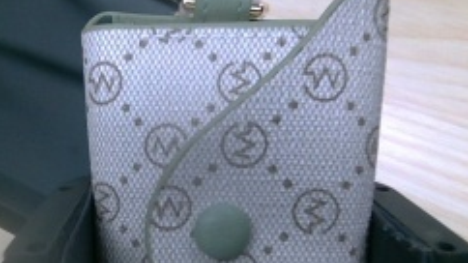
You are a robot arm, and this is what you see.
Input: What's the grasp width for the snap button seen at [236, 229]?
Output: 1.1 cm
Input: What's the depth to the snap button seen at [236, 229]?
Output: 7.6 cm
